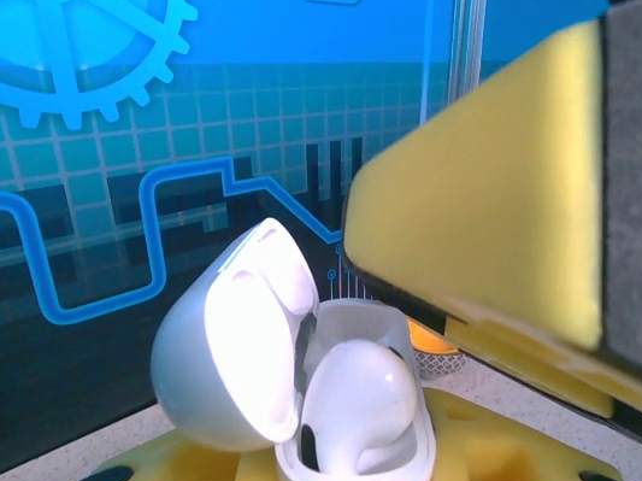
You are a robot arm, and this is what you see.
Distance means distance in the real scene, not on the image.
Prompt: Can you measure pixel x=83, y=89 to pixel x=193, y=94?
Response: 11.2 cm

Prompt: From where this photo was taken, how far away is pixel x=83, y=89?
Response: 46.9 cm

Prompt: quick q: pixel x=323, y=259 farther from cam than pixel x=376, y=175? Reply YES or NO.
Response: YES

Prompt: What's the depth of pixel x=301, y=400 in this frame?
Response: 6.4 cm

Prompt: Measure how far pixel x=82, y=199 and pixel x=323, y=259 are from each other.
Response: 35.1 cm

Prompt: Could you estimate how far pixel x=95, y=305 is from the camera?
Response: 52.8 cm

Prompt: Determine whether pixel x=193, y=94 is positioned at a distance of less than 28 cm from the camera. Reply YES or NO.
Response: NO

